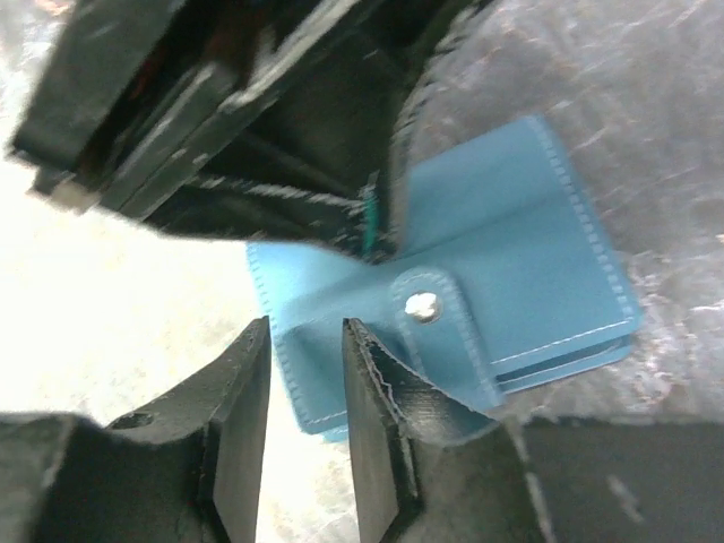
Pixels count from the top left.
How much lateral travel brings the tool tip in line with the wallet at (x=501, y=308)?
right 2.2 inches
